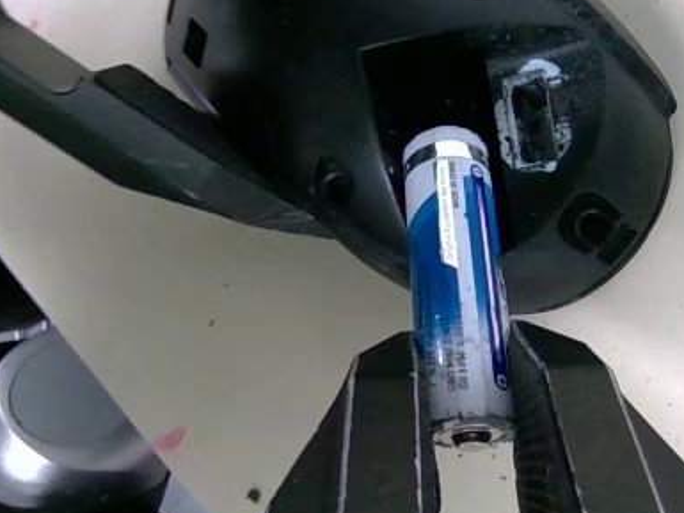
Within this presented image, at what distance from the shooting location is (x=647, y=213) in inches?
4.60

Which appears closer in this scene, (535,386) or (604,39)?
(535,386)

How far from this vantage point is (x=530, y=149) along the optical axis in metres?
0.115

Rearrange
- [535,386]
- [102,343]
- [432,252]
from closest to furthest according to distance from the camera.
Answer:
[535,386], [432,252], [102,343]

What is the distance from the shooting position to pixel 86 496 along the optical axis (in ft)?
1.042

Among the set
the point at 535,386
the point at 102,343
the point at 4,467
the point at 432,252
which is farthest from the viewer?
the point at 4,467

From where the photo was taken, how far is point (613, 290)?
12.5 cm

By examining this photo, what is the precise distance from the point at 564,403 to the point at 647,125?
0.063 metres

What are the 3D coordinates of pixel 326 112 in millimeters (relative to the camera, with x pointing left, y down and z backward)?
(3, -25, -127)

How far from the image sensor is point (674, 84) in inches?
4.80

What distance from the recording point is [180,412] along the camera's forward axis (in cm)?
17.0

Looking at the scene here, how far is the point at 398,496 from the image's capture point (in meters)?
0.062

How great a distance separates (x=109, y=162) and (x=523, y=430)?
0.082 metres

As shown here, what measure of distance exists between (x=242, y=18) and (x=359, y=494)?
0.101 m

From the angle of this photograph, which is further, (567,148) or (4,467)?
(4,467)

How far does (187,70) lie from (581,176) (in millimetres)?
83

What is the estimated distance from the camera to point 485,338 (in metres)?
0.097

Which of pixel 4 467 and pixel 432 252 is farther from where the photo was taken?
pixel 4 467

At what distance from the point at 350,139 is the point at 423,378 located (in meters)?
0.052

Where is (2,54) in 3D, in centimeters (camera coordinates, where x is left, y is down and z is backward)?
(5.5, -3.3, -11.9)

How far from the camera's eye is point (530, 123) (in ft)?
0.377

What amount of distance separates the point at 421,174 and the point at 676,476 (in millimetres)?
63

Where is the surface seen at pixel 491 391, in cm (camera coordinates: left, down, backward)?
(-2.0, 1.8, -9.2)
